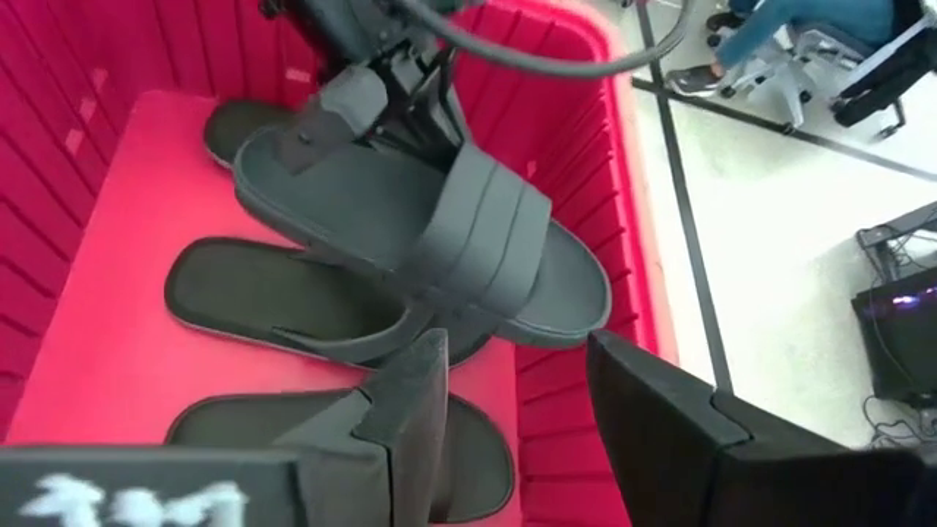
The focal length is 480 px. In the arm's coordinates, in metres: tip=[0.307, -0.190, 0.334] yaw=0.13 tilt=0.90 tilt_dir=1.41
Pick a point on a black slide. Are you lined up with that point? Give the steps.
Black slide: pixel (252, 293)
Going straight down, the gripper lands at: (346, 467)
Error right in the picture ≈ -0.096 m
Error up in the picture ≈ 0.134 m
Picture right, in the arm's axes = (cos(yaw), sin(yaw)) = (cos(0.13), sin(0.13)) = (0.992, 0.130)
Picture up, in the arm's axes = (-sin(yaw), cos(yaw)) = (-0.130, 0.992)
Move = error right · picture right + error up · picture up = -0.096 · (0.992, 0.130) + 0.134 · (-0.130, 0.992) = (-0.113, 0.120) m
Goal = tip + move = (0.307, -0.190) + (-0.113, 0.120) = (0.194, -0.070) m
Length of the move = √((-0.113)² + 0.120²) = 0.165 m
Lined up (within 0.02 m)? 0.165 ≥ 0.02, so no
